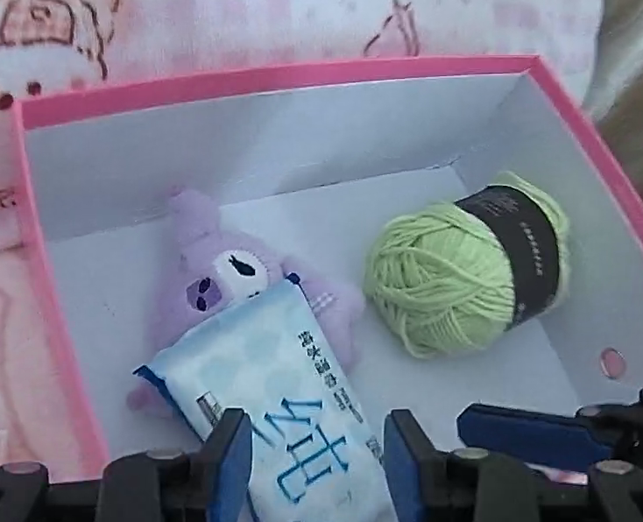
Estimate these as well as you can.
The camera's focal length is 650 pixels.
From the viewpoint of this photo, the wipes pack seen at x=277, y=433 is 27cm away.
The distance between the lens and the spot at x=446, y=394 is 35cm.
The depth of the spot at x=573, y=55 exceeds that of the purple plush seen at x=233, y=285 by 15cm.
In the real scene, the wipes pack seen at x=277, y=433 and the purple plush seen at x=233, y=285 are separated by 7cm, point to point.
Comparing the spot at x=415, y=171 with the spot at x=248, y=35, the object at greater depth is the spot at x=415, y=171.
The spot at x=298, y=206 has a depth from the camera of 38cm.
